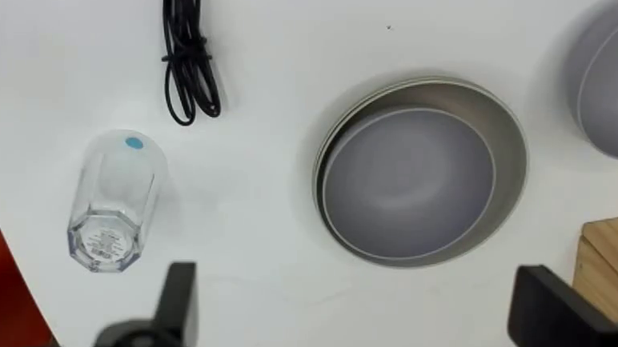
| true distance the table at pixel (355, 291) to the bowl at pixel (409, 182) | 6.9 in |
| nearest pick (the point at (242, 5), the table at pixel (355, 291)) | The point at (242, 5) |
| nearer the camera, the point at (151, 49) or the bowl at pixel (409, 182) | The point at (151, 49) |
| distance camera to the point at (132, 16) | 22.1 in |
